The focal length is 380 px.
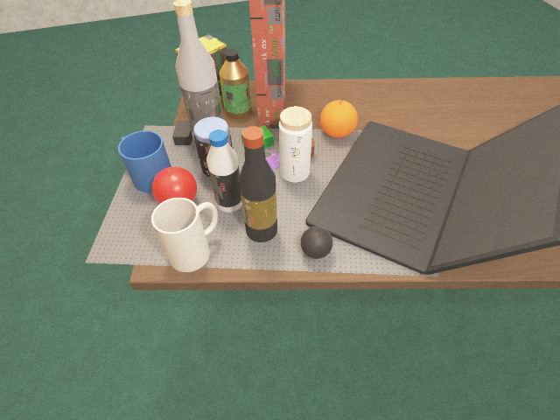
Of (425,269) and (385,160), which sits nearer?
(425,269)

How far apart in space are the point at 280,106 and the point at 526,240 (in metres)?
0.551

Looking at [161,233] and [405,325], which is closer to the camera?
[161,233]

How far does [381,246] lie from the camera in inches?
26.79

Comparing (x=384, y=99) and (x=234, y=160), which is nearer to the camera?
(x=234, y=160)

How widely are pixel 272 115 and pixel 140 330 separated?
1.109 m

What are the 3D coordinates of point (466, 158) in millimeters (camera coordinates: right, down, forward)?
(397, -109, 813)

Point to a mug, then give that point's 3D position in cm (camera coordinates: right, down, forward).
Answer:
[187, 241], at (-14.6, 5.0, 60.5)

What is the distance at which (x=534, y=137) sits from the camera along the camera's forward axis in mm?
672

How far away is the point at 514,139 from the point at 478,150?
0.087 m

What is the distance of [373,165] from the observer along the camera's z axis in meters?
0.809

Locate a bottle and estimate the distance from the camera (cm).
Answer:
[224,172], 66.8 cm

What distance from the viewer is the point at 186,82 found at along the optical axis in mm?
740

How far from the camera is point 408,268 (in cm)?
66.2

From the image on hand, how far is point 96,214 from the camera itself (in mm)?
1929

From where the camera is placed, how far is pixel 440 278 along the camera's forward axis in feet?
2.137

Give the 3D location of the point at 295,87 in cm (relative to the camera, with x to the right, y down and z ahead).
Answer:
(4.1, -32.7, 102.0)

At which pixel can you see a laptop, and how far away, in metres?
(447, 196), 0.752 metres

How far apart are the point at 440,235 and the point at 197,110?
1.743 ft

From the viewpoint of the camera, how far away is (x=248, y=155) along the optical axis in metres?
0.562
